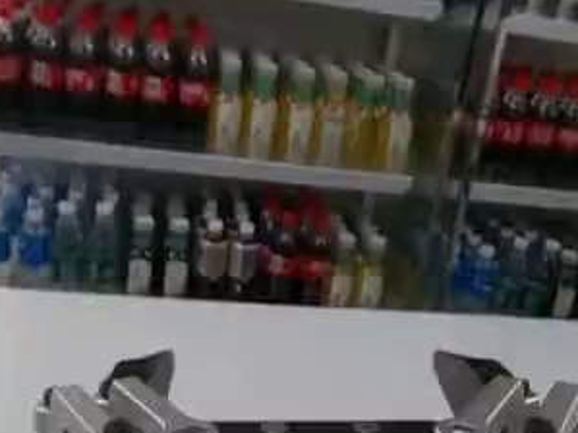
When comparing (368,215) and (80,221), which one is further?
(368,215)

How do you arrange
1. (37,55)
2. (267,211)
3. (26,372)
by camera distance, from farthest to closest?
(267,211) → (37,55) → (26,372)

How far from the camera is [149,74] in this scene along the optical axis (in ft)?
3.96

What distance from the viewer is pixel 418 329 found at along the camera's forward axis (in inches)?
21.93

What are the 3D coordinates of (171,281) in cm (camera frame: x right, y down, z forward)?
(-24.6, 13.4, 132.4)

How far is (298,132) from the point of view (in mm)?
1296

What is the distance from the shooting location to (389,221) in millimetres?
1457

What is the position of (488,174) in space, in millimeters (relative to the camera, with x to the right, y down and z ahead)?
(438, -92, 1419)

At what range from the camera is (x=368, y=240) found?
140.6 centimetres

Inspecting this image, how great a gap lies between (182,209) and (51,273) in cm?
30.1

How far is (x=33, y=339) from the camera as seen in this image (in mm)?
448

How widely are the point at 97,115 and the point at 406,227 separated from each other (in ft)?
2.23

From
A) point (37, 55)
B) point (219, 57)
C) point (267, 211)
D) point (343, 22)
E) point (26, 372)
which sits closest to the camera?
point (26, 372)

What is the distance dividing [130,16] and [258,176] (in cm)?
42.6

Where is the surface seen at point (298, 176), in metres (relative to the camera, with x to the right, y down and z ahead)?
(0.019, -0.081, 1.296)

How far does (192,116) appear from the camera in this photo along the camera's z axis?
1261 mm

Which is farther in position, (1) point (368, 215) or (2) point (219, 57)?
(1) point (368, 215)

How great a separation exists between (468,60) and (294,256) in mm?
524

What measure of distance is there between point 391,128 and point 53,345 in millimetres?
999

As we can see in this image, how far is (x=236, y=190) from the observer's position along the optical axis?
1.52m

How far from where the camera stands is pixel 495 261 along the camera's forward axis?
1481mm

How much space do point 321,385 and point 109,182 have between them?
1056mm

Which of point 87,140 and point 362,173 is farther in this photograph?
point 362,173
